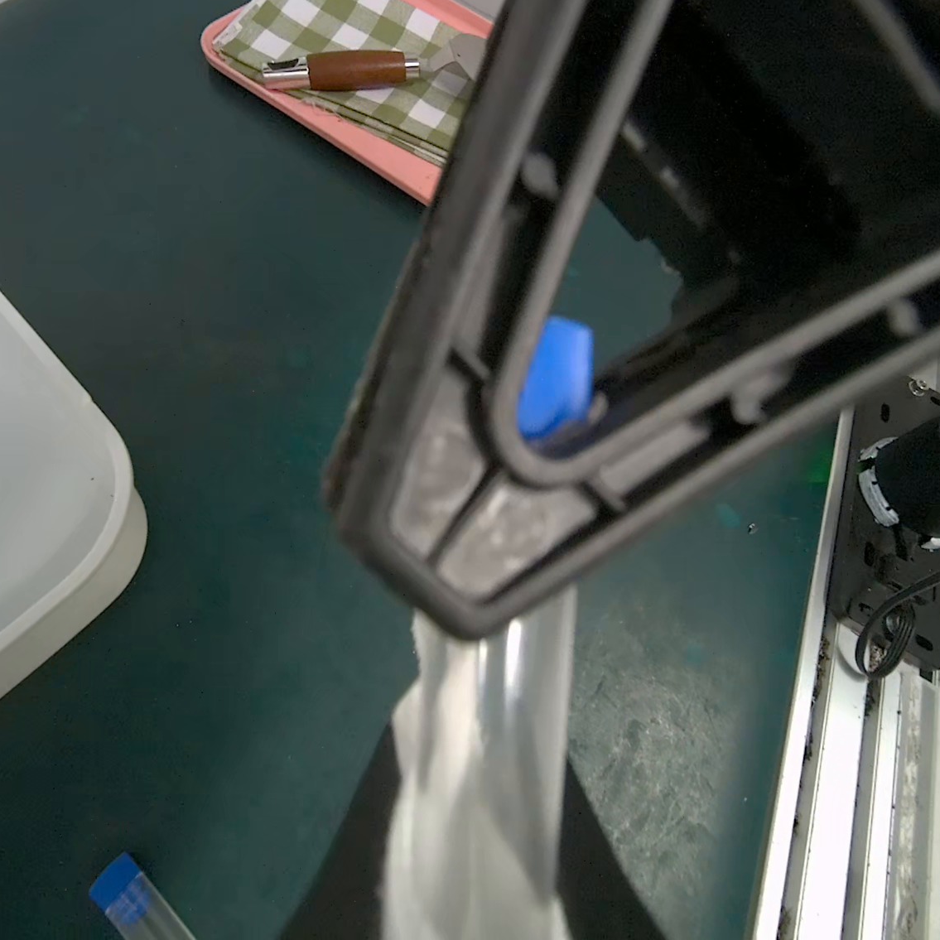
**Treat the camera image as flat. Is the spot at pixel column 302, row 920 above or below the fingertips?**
In the camera image, the spot at pixel column 302, row 920 is below the fingertips.

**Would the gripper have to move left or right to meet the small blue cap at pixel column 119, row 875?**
Left, I think.

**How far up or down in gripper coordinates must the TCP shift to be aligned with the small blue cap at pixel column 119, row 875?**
Move the gripper 16.1 centimetres down.

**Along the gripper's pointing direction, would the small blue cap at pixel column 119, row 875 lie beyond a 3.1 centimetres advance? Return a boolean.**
True

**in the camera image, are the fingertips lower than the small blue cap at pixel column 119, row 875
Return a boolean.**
False.

